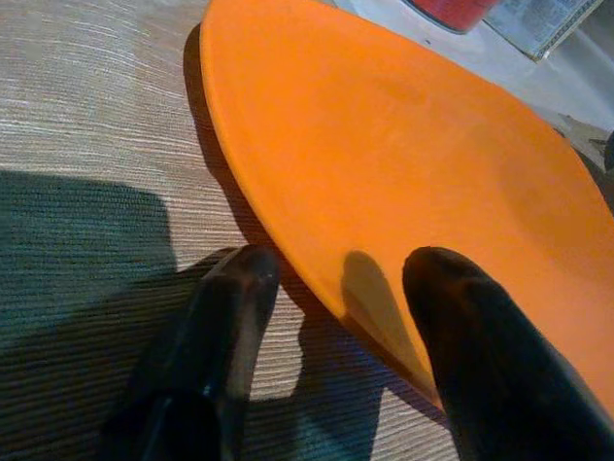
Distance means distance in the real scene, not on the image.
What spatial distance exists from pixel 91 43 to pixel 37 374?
4.15 inches

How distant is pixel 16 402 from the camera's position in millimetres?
70

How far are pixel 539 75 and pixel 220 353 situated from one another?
0.487 meters

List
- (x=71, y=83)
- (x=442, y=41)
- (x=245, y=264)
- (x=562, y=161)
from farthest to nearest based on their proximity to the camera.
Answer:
(x=442, y=41) > (x=562, y=161) > (x=71, y=83) > (x=245, y=264)

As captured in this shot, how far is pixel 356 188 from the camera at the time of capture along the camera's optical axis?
14.5 centimetres

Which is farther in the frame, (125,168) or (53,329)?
(125,168)

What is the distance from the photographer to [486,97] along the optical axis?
0.257 metres

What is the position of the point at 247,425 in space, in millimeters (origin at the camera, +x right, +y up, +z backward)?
(-13, -43, -85)

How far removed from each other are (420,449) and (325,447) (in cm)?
2.8

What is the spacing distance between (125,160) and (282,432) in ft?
0.268

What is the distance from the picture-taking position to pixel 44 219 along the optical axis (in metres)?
0.090

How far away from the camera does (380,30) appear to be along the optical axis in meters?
0.214

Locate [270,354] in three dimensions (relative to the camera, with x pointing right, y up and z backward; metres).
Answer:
(-0.009, -0.031, -0.097)

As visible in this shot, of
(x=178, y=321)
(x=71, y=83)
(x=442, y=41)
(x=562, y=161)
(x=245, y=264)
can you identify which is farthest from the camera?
(x=442, y=41)

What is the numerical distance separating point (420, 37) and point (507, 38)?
0.674 ft

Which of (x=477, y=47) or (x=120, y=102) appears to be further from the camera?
(x=477, y=47)

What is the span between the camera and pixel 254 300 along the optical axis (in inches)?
3.26

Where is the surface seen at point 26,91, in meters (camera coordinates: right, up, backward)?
(-0.076, 0.038, -0.105)

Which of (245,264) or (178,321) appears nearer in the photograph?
(178,321)

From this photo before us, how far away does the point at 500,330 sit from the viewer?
6.5cm

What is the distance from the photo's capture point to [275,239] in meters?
0.112

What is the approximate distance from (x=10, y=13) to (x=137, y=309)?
0.340 feet

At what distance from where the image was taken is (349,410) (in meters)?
0.099
